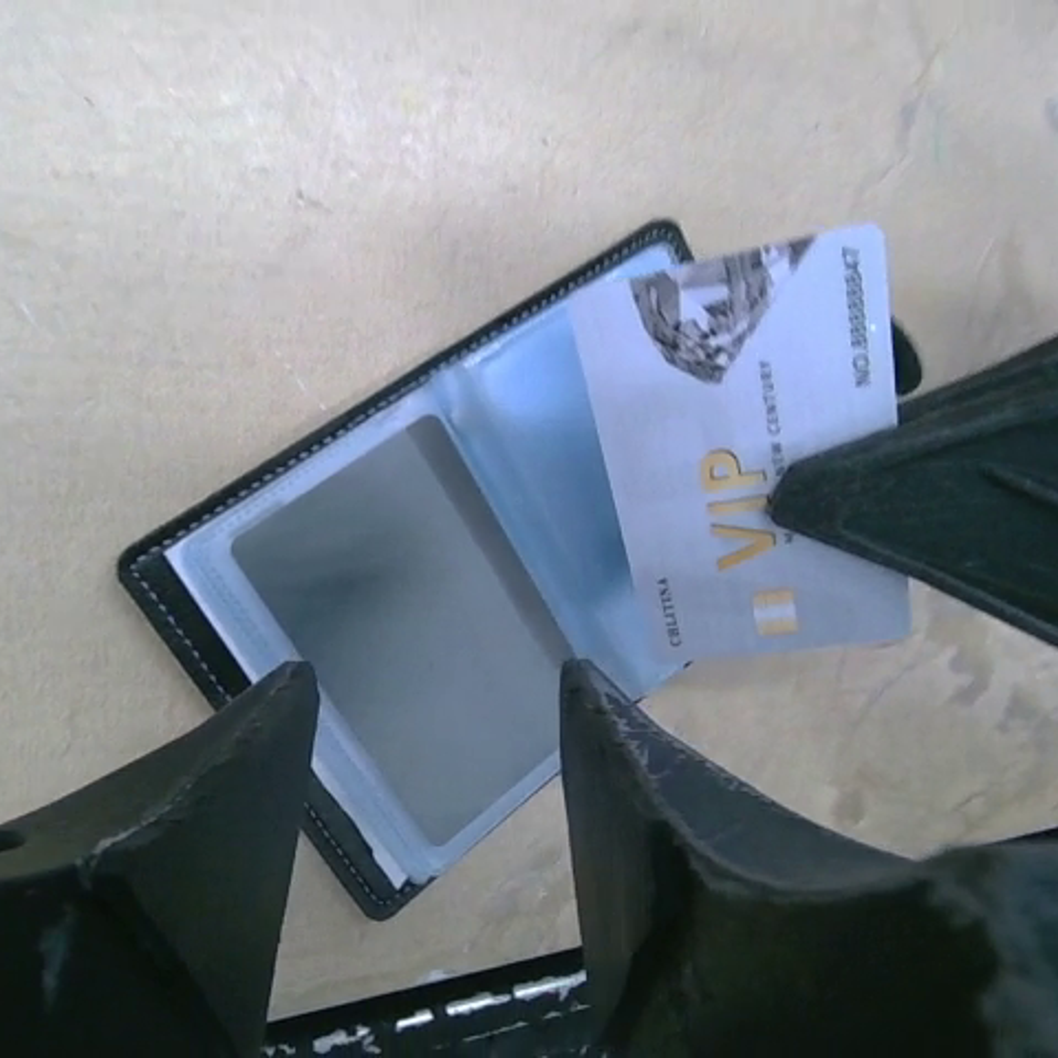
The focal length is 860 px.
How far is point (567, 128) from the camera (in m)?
0.209
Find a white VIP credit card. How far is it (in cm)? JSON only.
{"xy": [739, 364], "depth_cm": 15.3}
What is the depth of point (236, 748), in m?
0.100
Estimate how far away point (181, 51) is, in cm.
17.2
